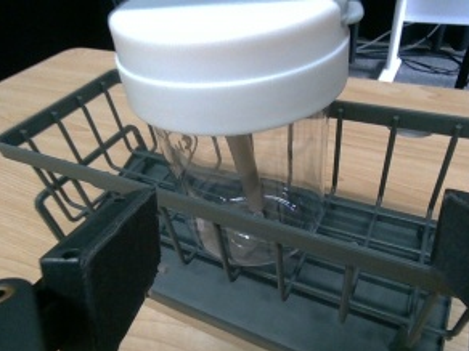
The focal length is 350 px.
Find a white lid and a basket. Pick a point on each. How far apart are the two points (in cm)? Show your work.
White lid: at (232, 66), depth ~ 9.6 cm
Basket: at (342, 306), depth ~ 14.2 cm
Offset in the image plane ~ 9.1 cm
Depth offset = 14.2 - 9.6 = 4.6 cm
Distance = sqrt(offset in the image plane**2 + depth offset**2) = sqrt(9.1**2 + 4.6**2) = 10.2 cm
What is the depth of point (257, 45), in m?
0.09
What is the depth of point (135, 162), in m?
0.26
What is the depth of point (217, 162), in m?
0.12
